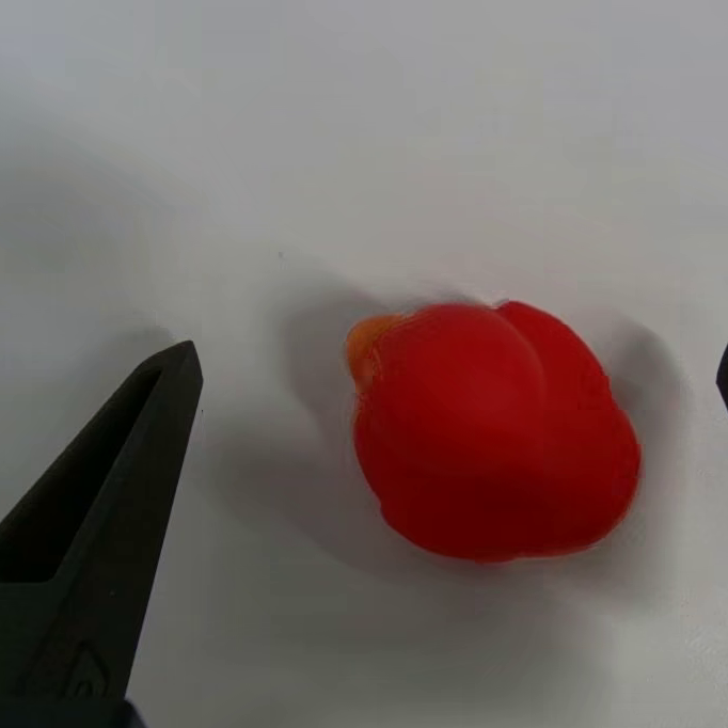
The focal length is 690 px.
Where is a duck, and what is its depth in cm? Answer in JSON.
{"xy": [495, 430], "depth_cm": 10.2}
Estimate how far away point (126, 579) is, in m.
0.087
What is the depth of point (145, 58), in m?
0.154
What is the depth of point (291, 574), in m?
0.136
